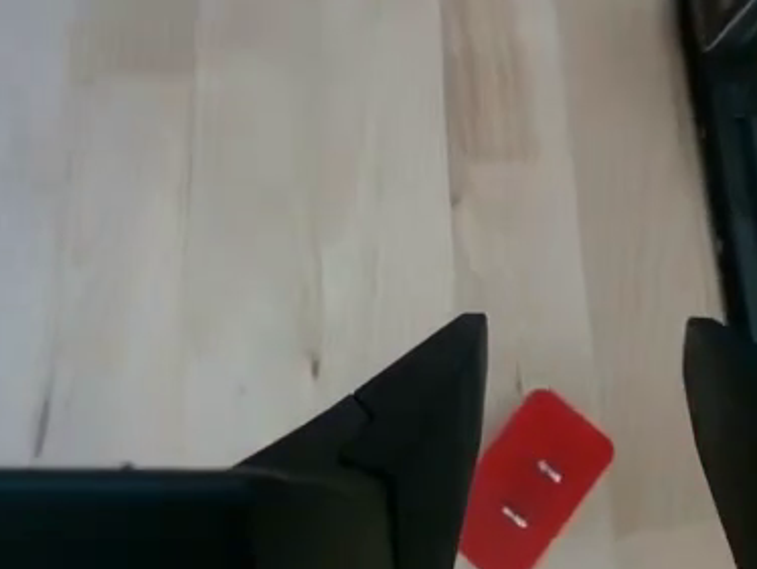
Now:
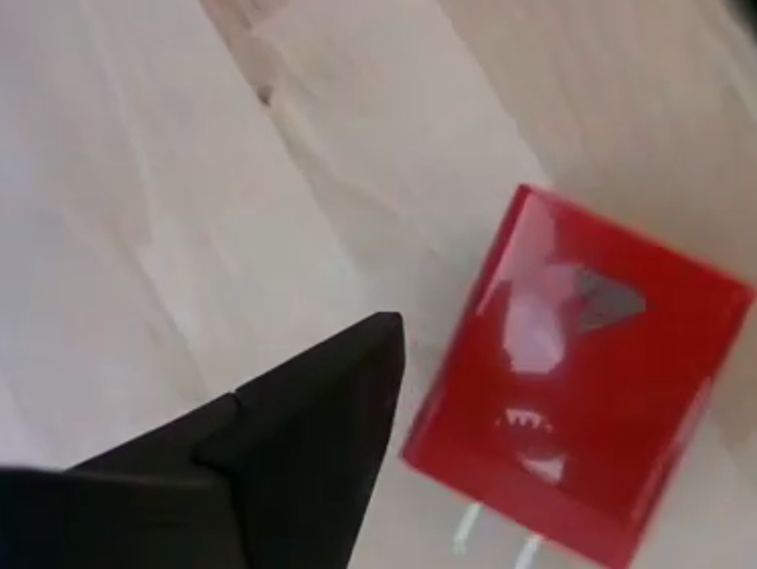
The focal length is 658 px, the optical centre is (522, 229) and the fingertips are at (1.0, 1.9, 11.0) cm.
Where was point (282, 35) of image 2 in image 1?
[482, 177]
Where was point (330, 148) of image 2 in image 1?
[477, 252]
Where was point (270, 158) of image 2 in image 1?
[439, 238]
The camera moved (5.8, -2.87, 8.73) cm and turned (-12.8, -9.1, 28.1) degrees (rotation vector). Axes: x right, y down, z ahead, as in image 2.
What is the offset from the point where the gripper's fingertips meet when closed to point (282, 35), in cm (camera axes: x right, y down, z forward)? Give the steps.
In image 1: (482, 177)
Lens distortion: small
Without the rotation = (482, 177) rotated by (12.8, 9.1, -28.1) degrees = (526, 30)
Parallax in x = 526 − 282 = 244 px
Pixels from centre = 526 − 522 = 4 px
Depth = (focal length × move right − pixels from centre × move ahead) / parallax = (658 × 5.8 − 4 × 8.73) / 244 = (3816.4 − 34.92) / 244 = 3781.48 / 244 = 15.5 cm
Right of the camera = (x − centre x) × depth / focal length = (282 − 522) × 15.5 / 658 = -5.7 cm
Down from the camera = (y − centre y) × depth / focal length = (35 − 229) × 15.5 / 658 = -4.6 cm
Offset = (right, down, depth) − fingertips = (-5.7, -4.6, 15.5) − (1.0, 1.9, 11.0) = (-6.7, -6.5, 4.5) cm
Between the fingers? no
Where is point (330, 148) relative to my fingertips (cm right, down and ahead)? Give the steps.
In image 1: (477, 252)
Lens distortion: small
Without the rotation = (477, 252) rotated by (12.8, 9.1, -28.1) degrees = (559, 102)
Parallax in x = 559 − 330 = 229 px
Pixels from centre = 559 − 522 = 37 px
Depth = (focal length × move right − pixels from centre × move ahead) / parallax = (658 × 5.8 − 37 × 8.73) / 229 = (3816.4 − 323.01) / 229 = 3493.39 / 229 = 15.3 cm
Right of the camera = (x − centre x) × depth / focal length = (330 − 522) × 15.3 / 658 = -4.5 cm
Down from the camera = (y − centre y) × depth / focal length = (148 − 229) × 15.3 / 658 = -1.9 cm
Offset = (right, down, depth) − fingertips = (-4.5, -1.9, 15.3) − (1.0, 1.9, 11.0) = (-5.5, -3.8, 4.3) cm
Between the fingers? no
